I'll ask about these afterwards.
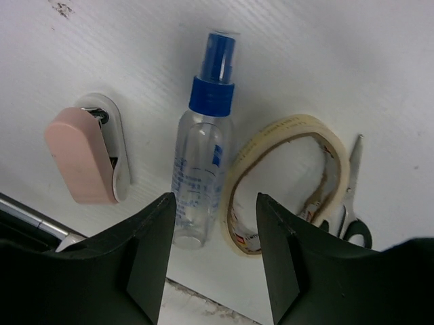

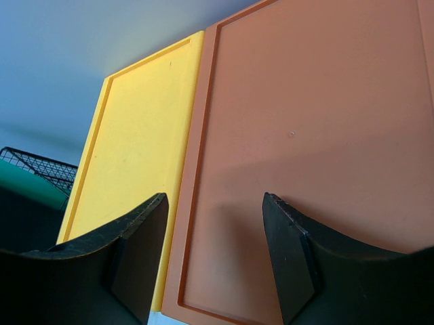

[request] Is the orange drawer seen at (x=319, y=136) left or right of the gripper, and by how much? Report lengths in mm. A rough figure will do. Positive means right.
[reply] 63
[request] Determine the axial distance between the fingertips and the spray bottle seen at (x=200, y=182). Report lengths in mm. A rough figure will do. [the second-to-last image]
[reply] 11
